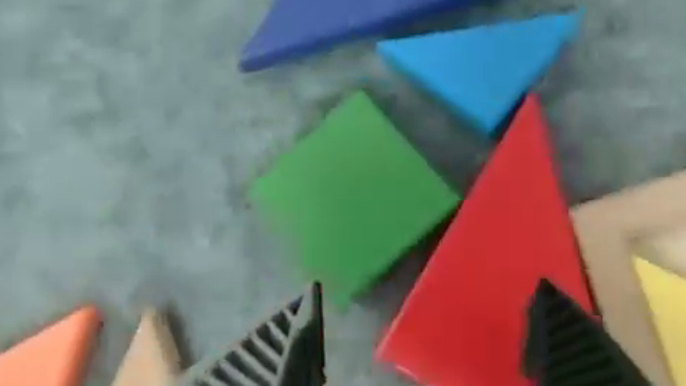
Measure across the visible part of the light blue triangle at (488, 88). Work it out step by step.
Real size ≈ 2.4 cm
Edge pixels: (478, 26), (496, 131)
Apparent size = √((496 - 478)² + (131 - 26)²) = 107 px
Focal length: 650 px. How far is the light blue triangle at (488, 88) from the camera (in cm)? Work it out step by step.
Depth = focal length × real size / apparent size = 650 × 2.4 / 107 = 14.6 cm
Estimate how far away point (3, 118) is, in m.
0.164
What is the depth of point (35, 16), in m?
0.166
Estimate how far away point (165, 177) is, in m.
0.161
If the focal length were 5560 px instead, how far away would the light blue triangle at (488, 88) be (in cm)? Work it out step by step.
Depth = focal length × real size / apparent size = 5560 × 2.4 / 107 = 124.7 cm
